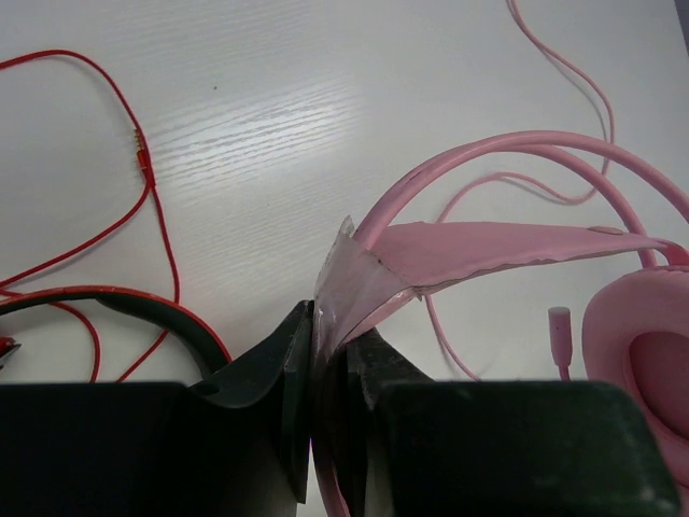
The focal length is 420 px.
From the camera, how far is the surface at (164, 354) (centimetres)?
It's roughly 29 cm from the lens.
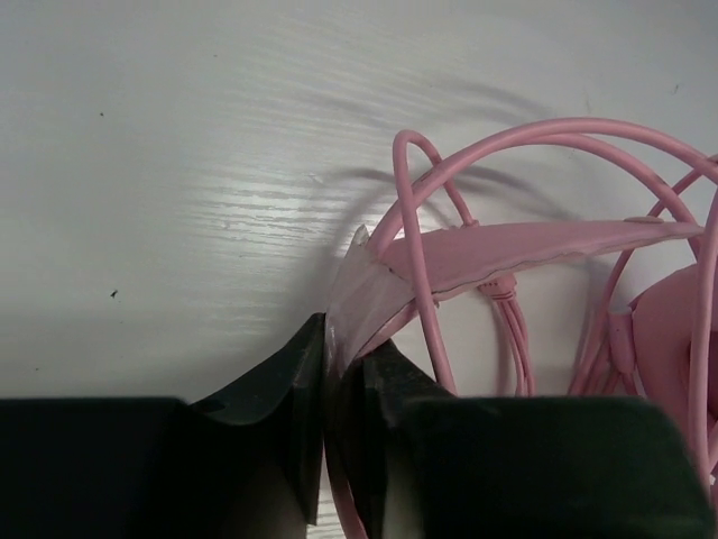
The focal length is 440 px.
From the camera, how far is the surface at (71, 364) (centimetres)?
It's roughly 13 cm from the lens.
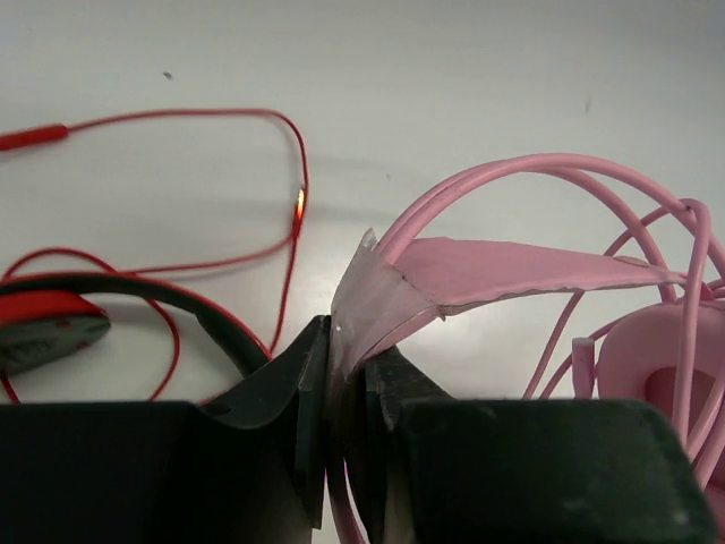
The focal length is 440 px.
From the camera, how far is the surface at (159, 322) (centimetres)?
It's roughly 27 cm from the lens.
